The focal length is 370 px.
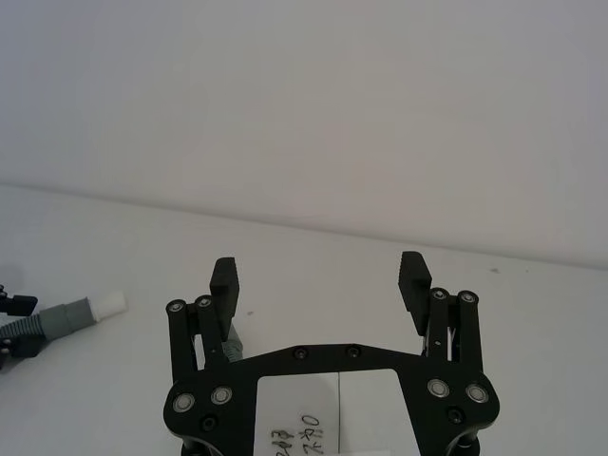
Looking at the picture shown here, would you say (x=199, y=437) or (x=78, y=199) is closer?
(x=199, y=437)

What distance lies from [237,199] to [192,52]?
7.13 inches

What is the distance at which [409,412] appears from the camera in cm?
10.1

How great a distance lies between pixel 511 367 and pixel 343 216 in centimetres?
24.2

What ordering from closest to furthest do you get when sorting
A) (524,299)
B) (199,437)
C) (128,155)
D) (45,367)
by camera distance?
(199,437) → (45,367) → (524,299) → (128,155)

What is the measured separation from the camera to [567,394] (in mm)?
286

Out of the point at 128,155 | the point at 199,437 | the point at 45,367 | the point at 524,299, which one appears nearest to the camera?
the point at 199,437

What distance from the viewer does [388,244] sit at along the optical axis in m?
0.454

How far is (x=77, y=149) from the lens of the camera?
51.0 centimetres

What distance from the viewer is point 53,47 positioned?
436mm

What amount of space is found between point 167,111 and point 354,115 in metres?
0.228

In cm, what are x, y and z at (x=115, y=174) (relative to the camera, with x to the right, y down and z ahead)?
(-26.6, -7.5, 51.8)

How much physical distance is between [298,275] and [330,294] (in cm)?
4.3

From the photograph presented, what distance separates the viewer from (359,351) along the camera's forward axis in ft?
0.394

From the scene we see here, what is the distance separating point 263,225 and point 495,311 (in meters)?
0.276

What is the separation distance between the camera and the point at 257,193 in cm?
48.1

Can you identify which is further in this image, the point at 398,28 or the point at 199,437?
the point at 398,28

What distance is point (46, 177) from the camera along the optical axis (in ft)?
1.791

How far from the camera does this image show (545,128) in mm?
371

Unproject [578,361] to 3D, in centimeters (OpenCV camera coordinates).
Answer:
(23.0, 11.3, 31.2)

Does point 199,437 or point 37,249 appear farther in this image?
point 37,249

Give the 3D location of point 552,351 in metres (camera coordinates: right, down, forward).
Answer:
(0.214, 0.107, 0.321)

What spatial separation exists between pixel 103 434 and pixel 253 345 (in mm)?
120
